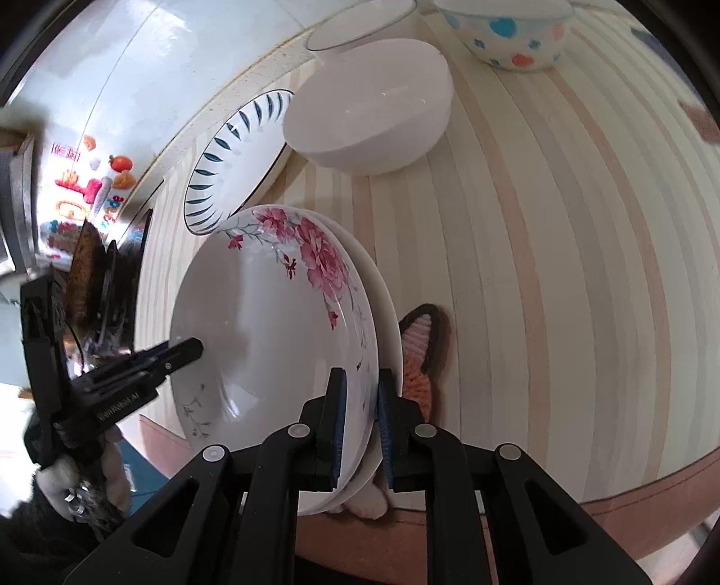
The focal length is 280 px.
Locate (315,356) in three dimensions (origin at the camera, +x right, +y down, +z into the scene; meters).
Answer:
(-0.025, 0.029, 0.155)

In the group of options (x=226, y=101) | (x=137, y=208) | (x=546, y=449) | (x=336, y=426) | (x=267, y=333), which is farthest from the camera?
(x=137, y=208)

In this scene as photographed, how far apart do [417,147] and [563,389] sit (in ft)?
0.496

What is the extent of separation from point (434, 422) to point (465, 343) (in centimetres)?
4.7

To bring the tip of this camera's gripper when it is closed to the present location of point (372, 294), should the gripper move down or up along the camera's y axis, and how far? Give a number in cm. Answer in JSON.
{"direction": "up", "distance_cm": 4.1}

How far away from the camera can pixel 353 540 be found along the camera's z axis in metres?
0.145

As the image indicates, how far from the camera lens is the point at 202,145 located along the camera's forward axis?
346 millimetres

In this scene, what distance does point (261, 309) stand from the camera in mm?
176

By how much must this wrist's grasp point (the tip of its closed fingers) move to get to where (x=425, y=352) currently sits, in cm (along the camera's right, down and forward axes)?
(3.5, -1.1, 1.8)

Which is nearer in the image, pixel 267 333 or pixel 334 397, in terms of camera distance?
pixel 334 397

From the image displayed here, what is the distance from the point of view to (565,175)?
0.388 ft

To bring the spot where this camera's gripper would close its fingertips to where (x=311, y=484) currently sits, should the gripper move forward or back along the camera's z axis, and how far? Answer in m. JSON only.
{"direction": "back", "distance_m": 0.065}

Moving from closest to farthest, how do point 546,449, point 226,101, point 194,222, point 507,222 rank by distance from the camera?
point 546,449 → point 507,222 → point 194,222 → point 226,101

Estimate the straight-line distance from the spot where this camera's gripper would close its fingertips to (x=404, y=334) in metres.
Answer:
0.041

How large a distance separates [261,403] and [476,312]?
0.147 meters

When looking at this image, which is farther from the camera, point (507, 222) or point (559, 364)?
point (507, 222)

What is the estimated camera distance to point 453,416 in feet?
0.442

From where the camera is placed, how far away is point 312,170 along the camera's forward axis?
8.22 inches

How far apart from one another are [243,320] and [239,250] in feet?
0.161

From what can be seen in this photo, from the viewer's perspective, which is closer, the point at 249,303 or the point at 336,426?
the point at 336,426

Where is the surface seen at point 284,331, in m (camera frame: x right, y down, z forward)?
(-0.046, 0.017, 0.168)

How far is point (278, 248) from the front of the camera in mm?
156

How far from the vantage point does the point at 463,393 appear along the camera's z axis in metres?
0.135

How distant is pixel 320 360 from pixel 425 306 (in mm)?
66

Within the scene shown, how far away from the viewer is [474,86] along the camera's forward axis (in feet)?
0.494

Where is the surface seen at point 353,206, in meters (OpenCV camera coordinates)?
(-0.004, -0.068, 0.184)

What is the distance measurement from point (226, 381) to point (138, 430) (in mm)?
377
